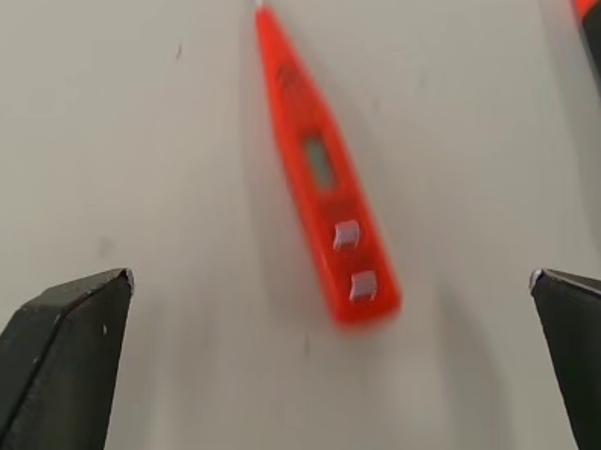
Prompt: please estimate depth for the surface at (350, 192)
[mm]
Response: 149

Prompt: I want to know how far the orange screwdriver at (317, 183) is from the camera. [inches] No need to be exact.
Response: 6

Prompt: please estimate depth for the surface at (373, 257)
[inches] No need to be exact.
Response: 6

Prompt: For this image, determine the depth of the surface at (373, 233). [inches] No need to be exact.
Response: 6

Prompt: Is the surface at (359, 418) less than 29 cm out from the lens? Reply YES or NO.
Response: YES

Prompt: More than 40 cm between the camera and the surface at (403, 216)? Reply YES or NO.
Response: NO

